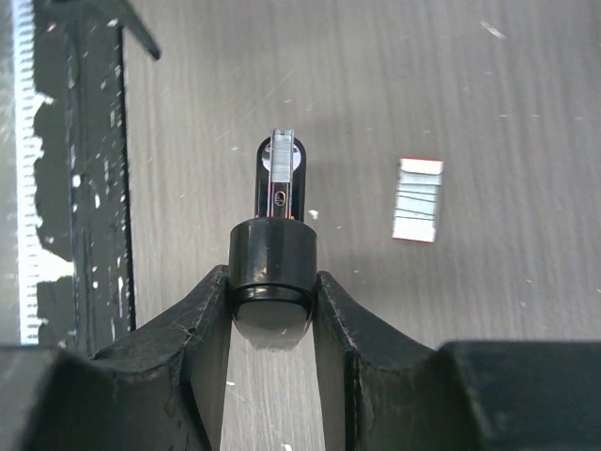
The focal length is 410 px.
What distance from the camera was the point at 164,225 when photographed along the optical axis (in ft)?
1.352

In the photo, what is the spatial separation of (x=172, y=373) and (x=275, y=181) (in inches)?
4.08

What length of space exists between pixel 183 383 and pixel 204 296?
0.041m

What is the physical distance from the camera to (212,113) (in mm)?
415

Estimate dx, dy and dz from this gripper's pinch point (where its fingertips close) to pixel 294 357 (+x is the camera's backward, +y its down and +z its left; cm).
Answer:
(-23.9, 10.7, -0.4)

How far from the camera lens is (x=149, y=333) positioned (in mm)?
83

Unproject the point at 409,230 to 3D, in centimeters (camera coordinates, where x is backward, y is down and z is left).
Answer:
(-37.0, 0.5, -9.8)

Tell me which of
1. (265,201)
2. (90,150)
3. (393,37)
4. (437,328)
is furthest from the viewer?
(90,150)

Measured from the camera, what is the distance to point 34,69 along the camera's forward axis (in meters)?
0.440

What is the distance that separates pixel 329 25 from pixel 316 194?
170mm

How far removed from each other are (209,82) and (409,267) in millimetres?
273

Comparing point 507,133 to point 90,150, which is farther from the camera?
point 90,150

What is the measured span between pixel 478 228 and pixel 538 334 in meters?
0.106

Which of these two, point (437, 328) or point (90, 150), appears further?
point (90, 150)

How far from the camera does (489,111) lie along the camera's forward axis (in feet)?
1.265

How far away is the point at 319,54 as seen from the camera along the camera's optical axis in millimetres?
407

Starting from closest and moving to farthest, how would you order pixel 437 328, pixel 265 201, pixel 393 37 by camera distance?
1. pixel 265 201
2. pixel 437 328
3. pixel 393 37

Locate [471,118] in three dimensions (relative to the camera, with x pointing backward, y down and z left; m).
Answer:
(-0.387, -0.099, -0.159)

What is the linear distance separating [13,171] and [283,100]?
0.310 meters

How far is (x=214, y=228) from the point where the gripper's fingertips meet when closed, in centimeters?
26.9

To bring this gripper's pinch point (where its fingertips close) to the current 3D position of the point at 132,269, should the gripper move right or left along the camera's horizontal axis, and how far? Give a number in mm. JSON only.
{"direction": "left", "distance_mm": 164}

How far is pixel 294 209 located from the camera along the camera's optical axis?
0.499 ft

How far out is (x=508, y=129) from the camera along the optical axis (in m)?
0.382

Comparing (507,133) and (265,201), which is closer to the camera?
(265,201)

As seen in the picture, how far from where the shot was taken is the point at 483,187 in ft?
1.250

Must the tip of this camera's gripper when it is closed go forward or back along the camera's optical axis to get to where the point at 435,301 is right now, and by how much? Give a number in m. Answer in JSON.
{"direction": "forward", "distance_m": 0.229}

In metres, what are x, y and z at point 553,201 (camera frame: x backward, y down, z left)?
(-0.374, -0.021, -0.227)
